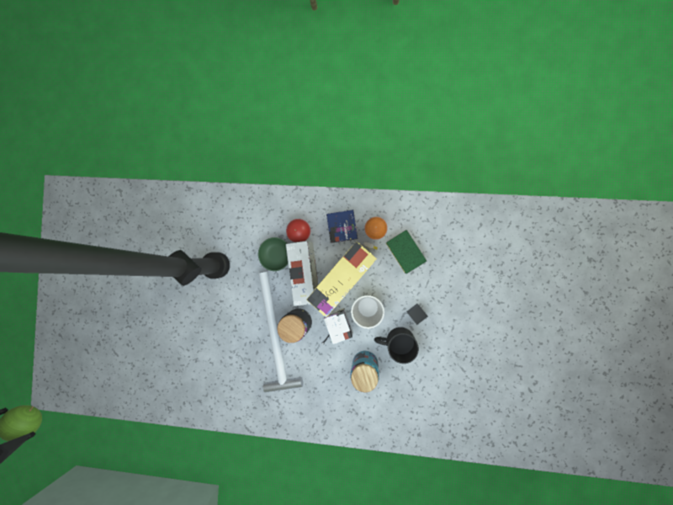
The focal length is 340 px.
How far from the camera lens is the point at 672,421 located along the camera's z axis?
34.03 inches

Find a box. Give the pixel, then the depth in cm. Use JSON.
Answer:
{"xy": [341, 226], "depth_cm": 92.7}

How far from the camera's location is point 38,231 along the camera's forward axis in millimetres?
1736

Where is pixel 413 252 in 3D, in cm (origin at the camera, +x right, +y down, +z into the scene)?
(20.7, 0.1, 90.5)

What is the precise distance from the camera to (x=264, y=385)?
0.953 meters

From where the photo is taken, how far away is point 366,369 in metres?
0.822

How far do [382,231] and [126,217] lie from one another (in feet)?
2.530

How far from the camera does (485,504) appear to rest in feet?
4.933

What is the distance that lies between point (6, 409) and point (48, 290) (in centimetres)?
45.8

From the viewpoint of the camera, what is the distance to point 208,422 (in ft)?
3.256

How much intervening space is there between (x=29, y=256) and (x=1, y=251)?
3.3 centimetres

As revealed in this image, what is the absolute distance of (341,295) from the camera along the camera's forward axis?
0.724m

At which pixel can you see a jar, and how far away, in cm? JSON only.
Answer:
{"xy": [294, 326], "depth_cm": 86.1}

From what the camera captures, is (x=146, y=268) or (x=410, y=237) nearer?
(x=146, y=268)

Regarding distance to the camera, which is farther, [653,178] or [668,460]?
[653,178]

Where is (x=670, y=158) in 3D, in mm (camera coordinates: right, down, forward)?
(1423, -399, 1431)

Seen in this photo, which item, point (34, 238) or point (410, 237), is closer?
point (34, 238)

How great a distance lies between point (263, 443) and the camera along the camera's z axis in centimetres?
160.9

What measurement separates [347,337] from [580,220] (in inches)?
27.15
